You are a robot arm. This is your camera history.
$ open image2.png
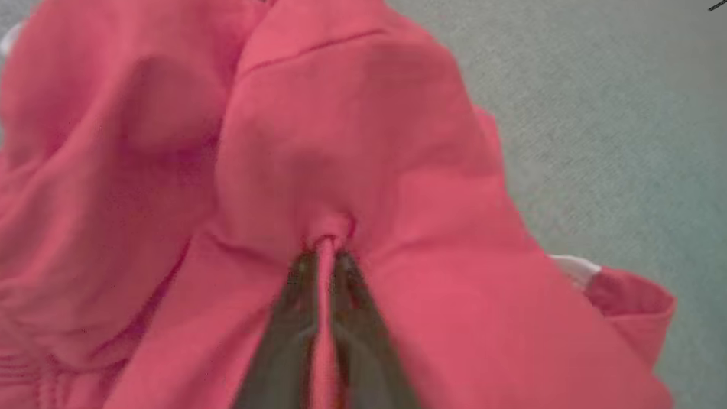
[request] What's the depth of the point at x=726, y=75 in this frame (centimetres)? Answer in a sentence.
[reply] The distance from the camera to the point at x=726, y=75 comes out to 32.6cm.
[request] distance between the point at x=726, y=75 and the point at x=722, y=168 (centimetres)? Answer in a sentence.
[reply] A string stretched from the point at x=726, y=75 to the point at x=722, y=168 would measure 13.6cm.
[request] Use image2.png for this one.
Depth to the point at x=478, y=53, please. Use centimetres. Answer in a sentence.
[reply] The range from the camera to the point at x=478, y=53 is 19.9cm.
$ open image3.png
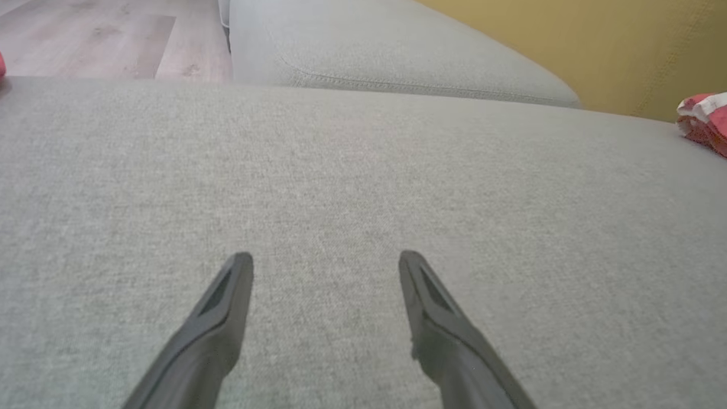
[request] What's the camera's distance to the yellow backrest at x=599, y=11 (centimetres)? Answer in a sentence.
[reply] The yellow backrest at x=599, y=11 is at a depth of 74.5cm.
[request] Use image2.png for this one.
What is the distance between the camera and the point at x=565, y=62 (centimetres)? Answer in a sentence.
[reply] The depth of the point at x=565, y=62 is 22.8cm.
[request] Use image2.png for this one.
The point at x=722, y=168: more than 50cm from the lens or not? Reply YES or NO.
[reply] NO
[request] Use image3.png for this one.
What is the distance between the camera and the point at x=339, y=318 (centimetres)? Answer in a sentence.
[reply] In camera coordinates, the point at x=339, y=318 has a depth of 12.6cm.
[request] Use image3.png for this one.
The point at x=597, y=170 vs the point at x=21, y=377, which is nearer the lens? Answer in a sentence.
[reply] Of the point at x=597, y=170 and the point at x=21, y=377, the shallower in depth is the point at x=21, y=377.
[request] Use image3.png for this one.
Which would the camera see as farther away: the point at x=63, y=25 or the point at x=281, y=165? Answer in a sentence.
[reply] Measured from the camera, the farther of the point at x=63, y=25 and the point at x=281, y=165 is the point at x=63, y=25.
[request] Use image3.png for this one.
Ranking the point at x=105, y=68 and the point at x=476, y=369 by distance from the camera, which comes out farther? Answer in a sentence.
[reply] Between the point at x=105, y=68 and the point at x=476, y=369, the one lying at greater depth is the point at x=105, y=68.
